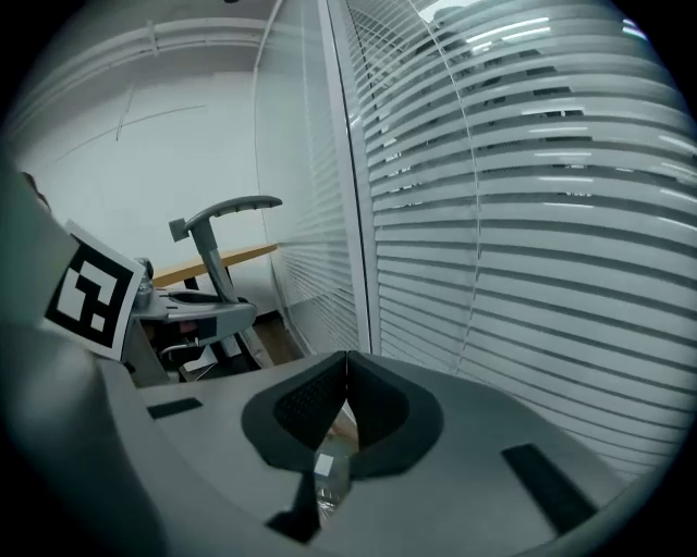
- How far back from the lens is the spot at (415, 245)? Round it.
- 19 cm
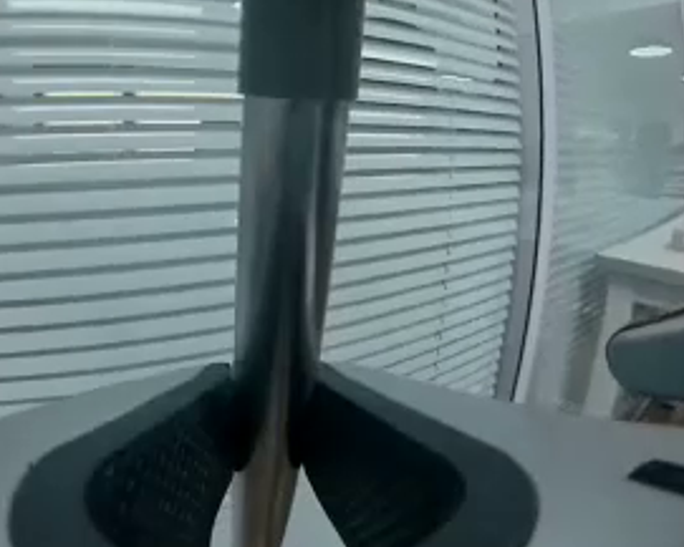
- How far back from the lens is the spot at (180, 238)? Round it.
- 28 cm
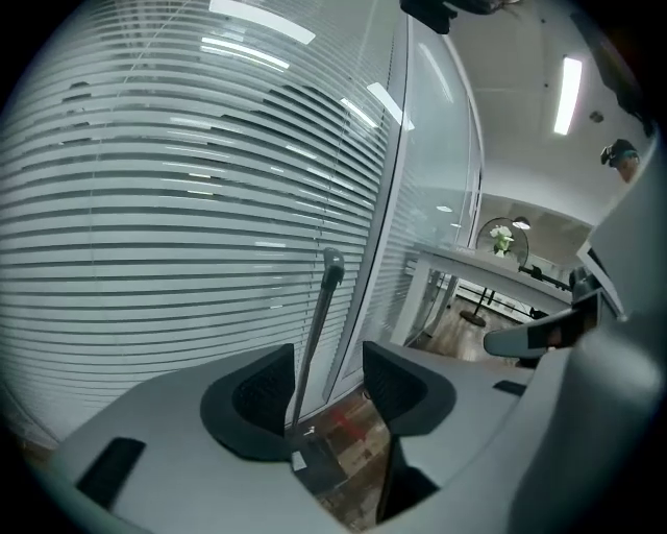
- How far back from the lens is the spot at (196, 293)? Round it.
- 19 cm
